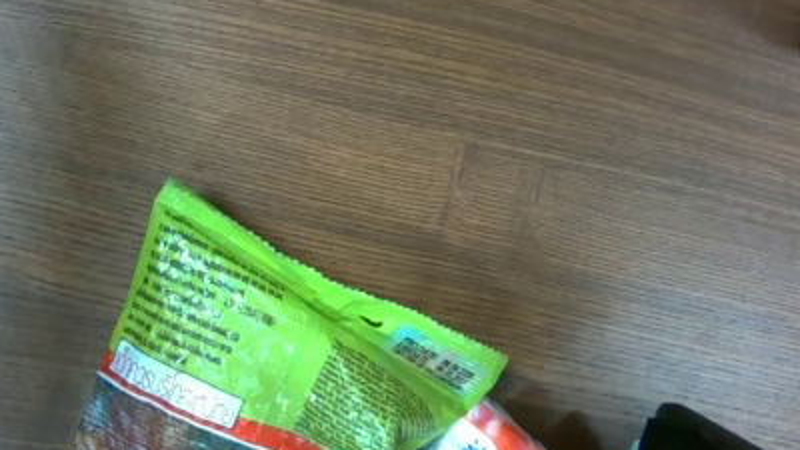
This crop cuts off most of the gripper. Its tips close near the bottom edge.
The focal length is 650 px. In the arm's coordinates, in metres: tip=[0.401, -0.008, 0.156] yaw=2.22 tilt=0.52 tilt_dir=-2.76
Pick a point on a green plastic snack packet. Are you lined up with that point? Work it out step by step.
Green plastic snack packet: at (283, 381)
Where the gripper would land: (261, 326)
Gap right in the image: about 0.007 m
Gap up in the image: about -0.019 m
Image right, in the arm's axes = (cos(yaw), sin(yaw)) = (cos(2.22), sin(2.22)) = (-0.605, 0.797)
Image up, in the arm's axes = (-sin(yaw), cos(yaw)) = (-0.797, -0.605)
Move = gap right * image right + gap up * image up = 0.007 * (-0.605, 0.797) + (-0.019) * (-0.797, -0.605) = (0.011, 0.017) m
New position = tip + move = (0.401, -0.008) + (0.011, 0.017) = (0.412, 0.009) m
Distance to move = sqrt(0.011^2 + 0.017^2) = 0.02025 m
Lined up (within 0.02 m)? 0.02025 >= 0.02, so no
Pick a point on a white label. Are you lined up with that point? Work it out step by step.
White label: at (167, 383)
Where the gripper would land: (261, 326)
Gap right in the image: about -0.033 m
Gap up in the image: about -0.020 m
Image right, in the arm's axes = (cos(yaw), sin(yaw)) = (cos(2.22), sin(2.22)) = (-0.605, 0.797)
Image up, in the arm's axes = (-sin(yaw), cos(yaw)) = (-0.797, -0.605)
Move = gap right * image right + gap up * image up = -0.033 * (-0.605, 0.797) + (-0.020) * (-0.797, -0.605) = (0.036, -0.014) m
New position = tip + move = (0.401, -0.008) + (0.036, -0.014) = (0.437, -0.022) m
Distance to move = sqrt(0.036^2 + (-0.014)^2) = 0.039 m
Lined up (within 0.02 m)? 0.039 >= 0.02, so no
